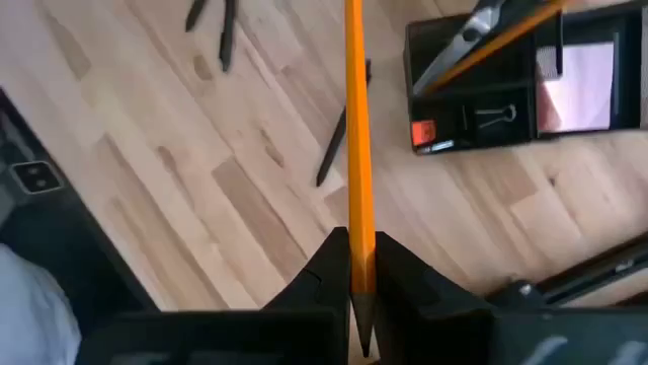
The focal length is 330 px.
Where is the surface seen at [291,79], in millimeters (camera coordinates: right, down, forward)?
(-43, -112, 357)

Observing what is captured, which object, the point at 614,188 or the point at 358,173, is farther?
the point at 614,188

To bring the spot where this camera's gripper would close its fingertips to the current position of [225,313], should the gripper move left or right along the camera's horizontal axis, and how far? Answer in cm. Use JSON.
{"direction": "left", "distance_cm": 2.2}

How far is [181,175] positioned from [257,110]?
0.128 metres

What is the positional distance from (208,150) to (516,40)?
0.333m

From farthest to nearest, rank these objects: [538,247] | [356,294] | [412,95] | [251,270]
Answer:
1. [251,270]
2. [538,247]
3. [412,95]
4. [356,294]

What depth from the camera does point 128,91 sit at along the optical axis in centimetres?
39.4

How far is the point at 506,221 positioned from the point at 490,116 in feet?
0.377

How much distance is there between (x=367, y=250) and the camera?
8.7 cm

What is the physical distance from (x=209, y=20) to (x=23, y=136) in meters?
0.299

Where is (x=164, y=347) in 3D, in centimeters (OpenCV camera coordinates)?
(-1.8, 1.8, 3.6)

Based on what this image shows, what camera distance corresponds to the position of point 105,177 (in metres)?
0.422

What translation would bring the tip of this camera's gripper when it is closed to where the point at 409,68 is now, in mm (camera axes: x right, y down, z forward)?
(59, -119, 181)

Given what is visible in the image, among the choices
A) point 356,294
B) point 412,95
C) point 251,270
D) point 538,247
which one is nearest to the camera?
point 356,294

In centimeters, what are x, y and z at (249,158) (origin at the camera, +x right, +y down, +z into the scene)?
(-9.3, -2.7, 37.8)

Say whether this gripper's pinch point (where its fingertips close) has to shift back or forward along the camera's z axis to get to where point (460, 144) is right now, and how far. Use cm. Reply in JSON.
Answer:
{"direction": "forward", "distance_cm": 20.4}

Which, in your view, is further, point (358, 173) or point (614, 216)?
point (614, 216)

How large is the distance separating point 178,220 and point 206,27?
0.228 m

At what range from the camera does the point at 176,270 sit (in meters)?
0.427

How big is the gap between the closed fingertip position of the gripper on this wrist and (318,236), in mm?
280

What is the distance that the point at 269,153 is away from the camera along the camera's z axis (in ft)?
1.219

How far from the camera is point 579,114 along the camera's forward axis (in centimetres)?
30.4

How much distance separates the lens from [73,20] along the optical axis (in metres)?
0.390

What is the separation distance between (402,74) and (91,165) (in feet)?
1.320

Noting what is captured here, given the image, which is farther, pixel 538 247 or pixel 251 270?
pixel 251 270

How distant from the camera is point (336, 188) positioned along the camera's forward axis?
0.367 m

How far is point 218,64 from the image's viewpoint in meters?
0.368
